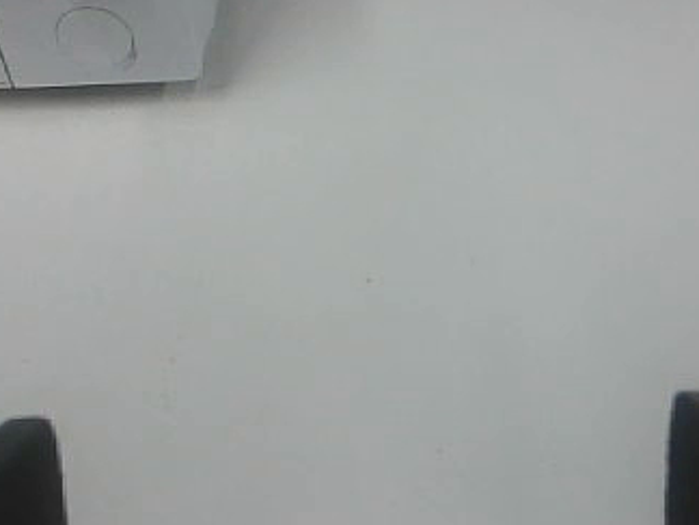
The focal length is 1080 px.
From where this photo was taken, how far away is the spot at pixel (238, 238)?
It's about 18.7 in away.
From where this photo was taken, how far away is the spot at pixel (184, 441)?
It's about 16.1 in away.
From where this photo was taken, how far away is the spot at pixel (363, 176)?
It's about 19.5 in away.
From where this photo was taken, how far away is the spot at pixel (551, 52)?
It's about 21.6 in away.
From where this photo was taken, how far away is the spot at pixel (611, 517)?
It's about 15.2 in away.
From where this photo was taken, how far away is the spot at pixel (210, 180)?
It's about 19.6 in away.
